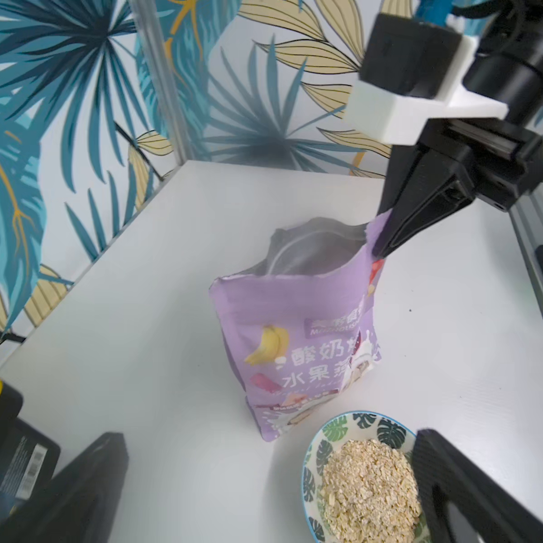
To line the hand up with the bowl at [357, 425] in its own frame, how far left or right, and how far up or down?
right 8.8 cm; down 17.7 cm
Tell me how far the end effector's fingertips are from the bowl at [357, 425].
24.4 cm
